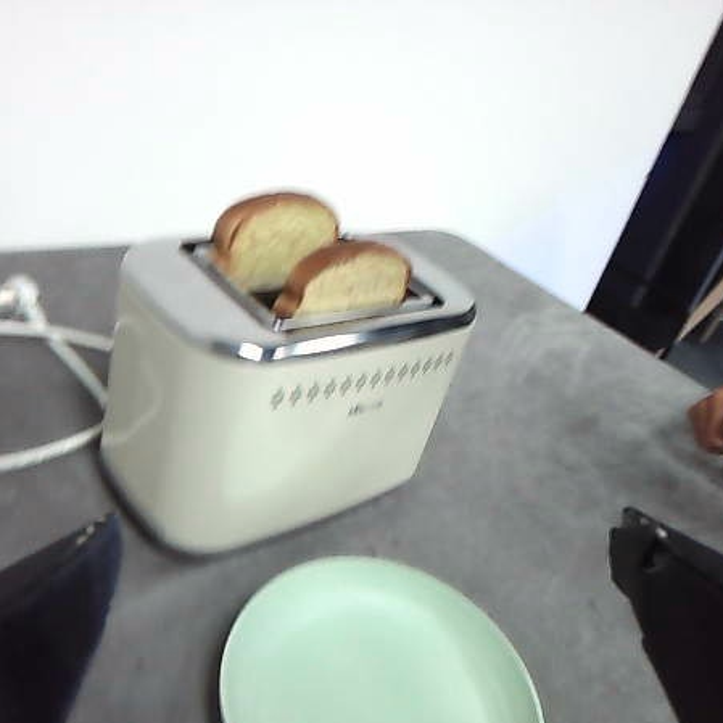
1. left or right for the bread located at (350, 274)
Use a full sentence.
For alignment with the bread located at (350, 274), the direction of travel is left.
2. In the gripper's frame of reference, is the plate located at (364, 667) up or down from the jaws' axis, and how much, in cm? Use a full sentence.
The TCP, moving up or down in the tool frame to center on the plate located at (364, 667), needs to go 26.0 centimeters down.
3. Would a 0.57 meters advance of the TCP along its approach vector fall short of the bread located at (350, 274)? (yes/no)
No
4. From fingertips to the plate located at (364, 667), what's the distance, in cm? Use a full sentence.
Measured at the fingertips, my distance to the plate located at (364, 667) is 36.8 centimeters.
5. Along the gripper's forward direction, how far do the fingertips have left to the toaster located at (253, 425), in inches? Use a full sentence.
The axial distance from the jaws to the toaster located at (253, 425) is 11.6 inches.
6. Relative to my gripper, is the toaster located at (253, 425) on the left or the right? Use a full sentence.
Relative to my fingers, the toaster located at (253, 425) is on my left.
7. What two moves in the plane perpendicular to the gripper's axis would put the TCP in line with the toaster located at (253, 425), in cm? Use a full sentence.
The sideways and vertical offset from the gripper's axis to the toaster located at (253, 425) is 7.2 centimeters left and 10.6 centimeters down.
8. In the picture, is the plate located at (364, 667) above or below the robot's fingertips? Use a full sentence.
In the picture, the plate located at (364, 667) is below the robot's fingertips.
